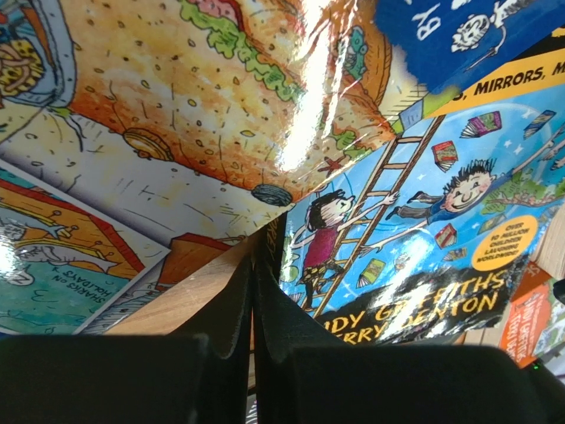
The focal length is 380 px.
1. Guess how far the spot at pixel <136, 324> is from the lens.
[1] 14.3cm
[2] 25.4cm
1
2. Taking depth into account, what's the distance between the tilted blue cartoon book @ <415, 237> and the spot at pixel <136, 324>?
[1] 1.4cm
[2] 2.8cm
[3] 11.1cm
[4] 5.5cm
3
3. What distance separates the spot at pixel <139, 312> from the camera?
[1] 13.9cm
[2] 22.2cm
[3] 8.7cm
1
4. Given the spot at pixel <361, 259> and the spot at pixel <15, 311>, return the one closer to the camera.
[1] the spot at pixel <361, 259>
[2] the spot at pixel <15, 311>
2
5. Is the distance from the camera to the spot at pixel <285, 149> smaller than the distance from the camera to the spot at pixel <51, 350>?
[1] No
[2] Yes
1
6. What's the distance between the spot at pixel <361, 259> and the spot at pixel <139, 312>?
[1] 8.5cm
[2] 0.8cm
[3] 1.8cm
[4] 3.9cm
1
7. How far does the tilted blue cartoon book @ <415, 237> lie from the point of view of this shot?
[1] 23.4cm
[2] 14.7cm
2
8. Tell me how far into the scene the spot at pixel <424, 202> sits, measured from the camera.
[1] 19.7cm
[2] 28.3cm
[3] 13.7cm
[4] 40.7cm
3
